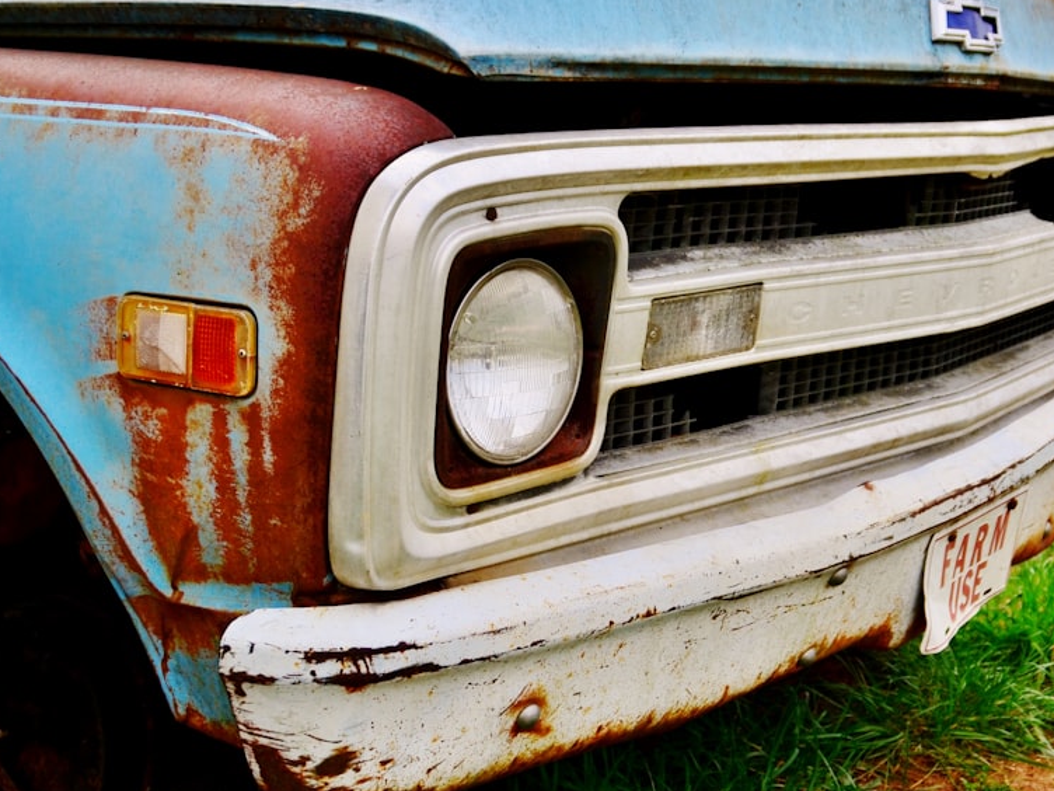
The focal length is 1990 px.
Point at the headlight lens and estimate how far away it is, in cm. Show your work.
Pixel: (513, 361)
Opposite edges: (498, 464), (529, 260)
Apparent span = √((529 − 498)² + (464 − 260)²) = 206 px
Real span ≈ 18.6 cm
Depth = focal length × real span / apparent span = 1990 × 18.6 / 206 = 179.7 cm
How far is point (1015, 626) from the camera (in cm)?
288.6
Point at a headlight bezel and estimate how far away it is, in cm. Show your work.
Pixel: (592, 312)
Opposite edges: (494, 480), (564, 230)
Apparent span = √((564 − 494)² + (480 − 230)²) = 260 px
Real span ≈ 23.8 cm
Depth = focal length × real span / apparent span = 1990 × 23.8 / 260 = 182.2 cm
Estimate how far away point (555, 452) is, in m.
1.85
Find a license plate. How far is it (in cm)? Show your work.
Pixel: (966, 570)
Opposite edges: (922, 651), (1008, 499)
Apparent span = √((1008 − 922)² + (651 − 499)²) = 175 px
Real span ≈ 19.7 cm
Depth = focal length × real span / apparent span = 1990 × 19.7 / 175 = 224.0 cm
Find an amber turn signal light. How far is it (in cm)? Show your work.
Pixel: (187, 344)
Opposite edges: (119, 328), (254, 359)
Apparent span = √((254 − 119)² + (359 − 328)²) = 139 px
Real span ≈ 11.9 cm
Depth = focal length × real span / apparent span = 1990 × 11.9 / 139 = 170.4 cm
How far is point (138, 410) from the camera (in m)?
1.75
